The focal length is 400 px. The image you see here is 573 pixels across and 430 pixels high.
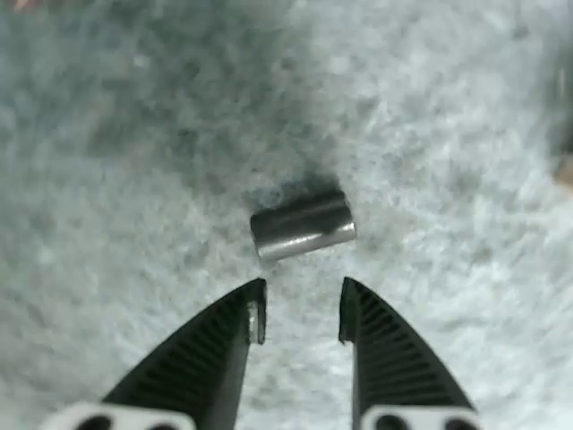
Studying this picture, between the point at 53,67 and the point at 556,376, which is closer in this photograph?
the point at 53,67

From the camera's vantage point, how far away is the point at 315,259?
6.00 inches

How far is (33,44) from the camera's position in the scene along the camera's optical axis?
0.440 ft

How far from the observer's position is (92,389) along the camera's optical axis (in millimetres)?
167

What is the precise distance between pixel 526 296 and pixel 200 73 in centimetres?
14.6

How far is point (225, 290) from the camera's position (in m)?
0.16

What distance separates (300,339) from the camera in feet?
0.53

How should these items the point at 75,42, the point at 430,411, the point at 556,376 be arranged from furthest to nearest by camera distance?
1. the point at 556,376
2. the point at 75,42
3. the point at 430,411

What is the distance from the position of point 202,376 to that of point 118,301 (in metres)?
0.08

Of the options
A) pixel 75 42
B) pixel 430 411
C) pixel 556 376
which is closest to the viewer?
pixel 430 411

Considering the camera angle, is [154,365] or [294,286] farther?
[294,286]

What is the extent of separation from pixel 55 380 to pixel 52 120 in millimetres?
105

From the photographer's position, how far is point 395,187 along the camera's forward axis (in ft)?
0.48

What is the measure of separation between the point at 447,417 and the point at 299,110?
0.10m

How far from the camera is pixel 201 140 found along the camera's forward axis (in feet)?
0.47

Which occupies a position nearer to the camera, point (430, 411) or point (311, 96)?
point (430, 411)

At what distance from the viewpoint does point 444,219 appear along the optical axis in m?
0.15

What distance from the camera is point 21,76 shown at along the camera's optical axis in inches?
5.37

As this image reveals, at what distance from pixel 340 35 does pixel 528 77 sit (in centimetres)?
6.6

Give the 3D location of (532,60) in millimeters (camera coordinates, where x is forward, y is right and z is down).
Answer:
(137, 79, -52)

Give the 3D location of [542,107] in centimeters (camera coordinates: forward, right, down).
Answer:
(14.0, 8.5, -3.8)

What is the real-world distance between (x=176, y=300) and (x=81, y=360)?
4.8 cm

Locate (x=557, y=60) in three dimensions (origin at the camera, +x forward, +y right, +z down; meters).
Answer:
(0.137, 0.088, -0.053)
